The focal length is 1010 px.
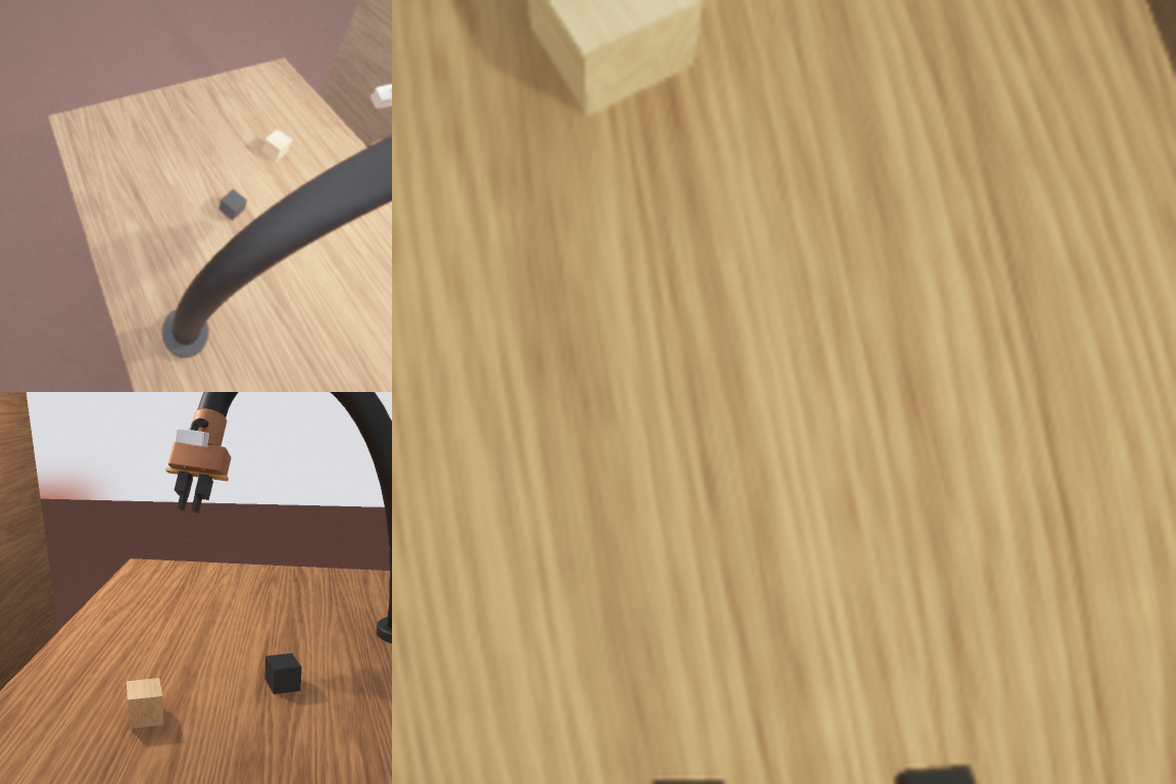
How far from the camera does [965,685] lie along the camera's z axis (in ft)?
1.196

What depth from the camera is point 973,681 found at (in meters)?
0.365

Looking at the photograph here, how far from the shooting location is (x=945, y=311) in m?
0.393

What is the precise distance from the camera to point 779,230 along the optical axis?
0.389m

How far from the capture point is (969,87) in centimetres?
41.6

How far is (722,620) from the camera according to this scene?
35.6 centimetres

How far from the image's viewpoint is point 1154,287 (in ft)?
1.348
